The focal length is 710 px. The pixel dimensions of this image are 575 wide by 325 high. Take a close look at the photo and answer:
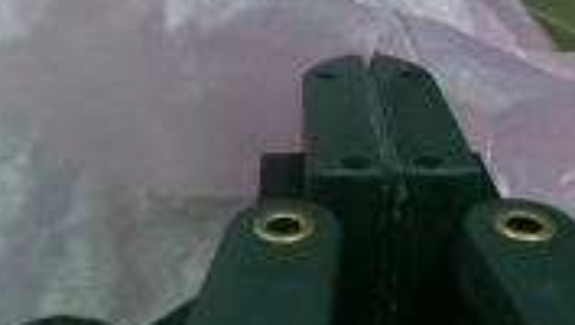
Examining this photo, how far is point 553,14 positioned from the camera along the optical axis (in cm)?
20.9

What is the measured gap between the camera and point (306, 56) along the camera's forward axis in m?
0.135

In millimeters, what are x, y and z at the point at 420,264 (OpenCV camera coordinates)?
(16, 12, 85)

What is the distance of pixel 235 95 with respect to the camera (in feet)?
0.456

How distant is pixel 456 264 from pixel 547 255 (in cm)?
1.2

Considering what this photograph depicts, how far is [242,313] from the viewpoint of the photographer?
63 millimetres

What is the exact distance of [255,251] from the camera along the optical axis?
0.071 m

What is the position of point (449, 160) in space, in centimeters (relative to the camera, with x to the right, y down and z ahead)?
(2.0, 0.0, 8.5)

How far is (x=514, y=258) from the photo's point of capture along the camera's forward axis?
7.0 cm

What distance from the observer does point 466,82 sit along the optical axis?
0.135 metres

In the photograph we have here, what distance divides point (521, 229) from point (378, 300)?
20 mm

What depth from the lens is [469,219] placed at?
7.6cm

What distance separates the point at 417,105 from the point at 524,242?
32 mm

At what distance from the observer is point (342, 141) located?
89mm

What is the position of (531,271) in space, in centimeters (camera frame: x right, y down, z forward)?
(2.3, 1.0, 6.7)
